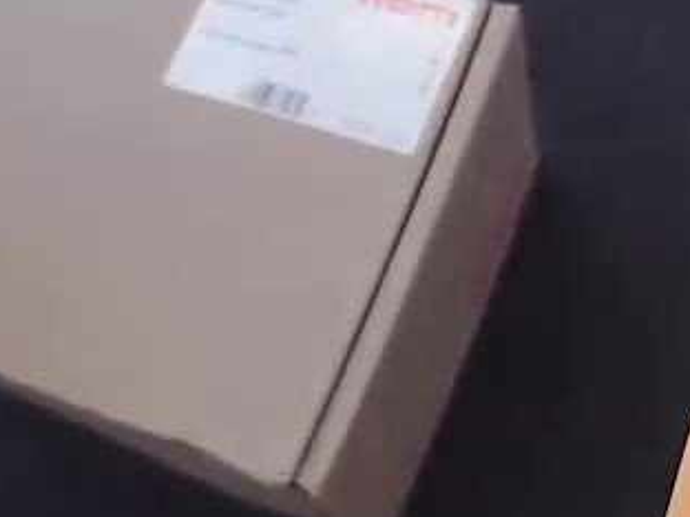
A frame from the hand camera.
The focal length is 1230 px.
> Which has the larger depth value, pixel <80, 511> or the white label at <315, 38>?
Looks like pixel <80, 511>.
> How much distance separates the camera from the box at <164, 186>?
Roughly 28.4 centimetres.
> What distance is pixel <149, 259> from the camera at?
It's about 27.9 centimetres away.
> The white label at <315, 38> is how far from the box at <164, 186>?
Roughly 5.1 centimetres in a straight line.
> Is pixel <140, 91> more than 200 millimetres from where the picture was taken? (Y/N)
Y.
